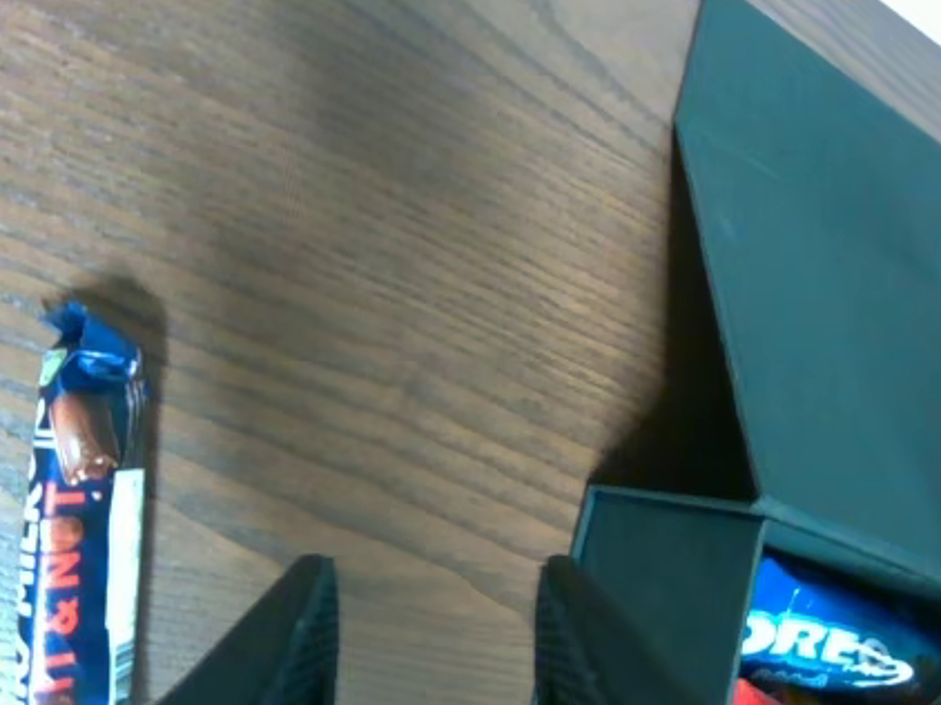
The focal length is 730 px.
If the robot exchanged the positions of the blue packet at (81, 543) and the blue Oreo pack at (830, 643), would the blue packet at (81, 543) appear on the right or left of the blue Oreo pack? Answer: Right.
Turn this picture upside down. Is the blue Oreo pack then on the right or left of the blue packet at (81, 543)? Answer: Left.
